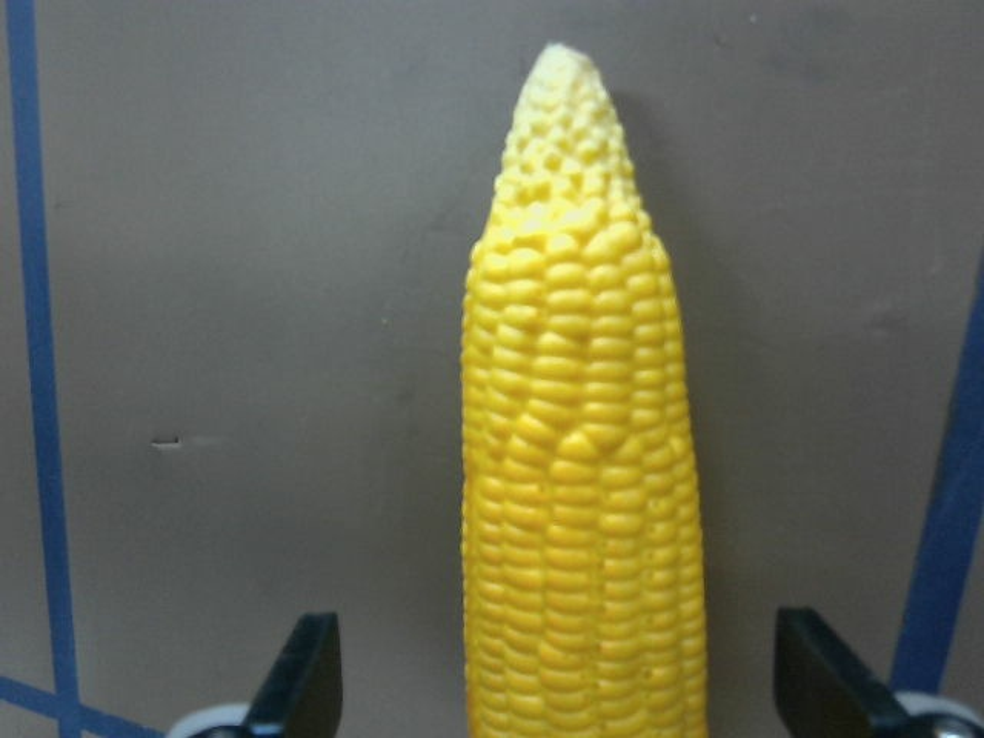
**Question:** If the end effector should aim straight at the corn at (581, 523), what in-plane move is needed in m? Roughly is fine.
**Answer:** Go 0.00m to the right and 0.04m up.

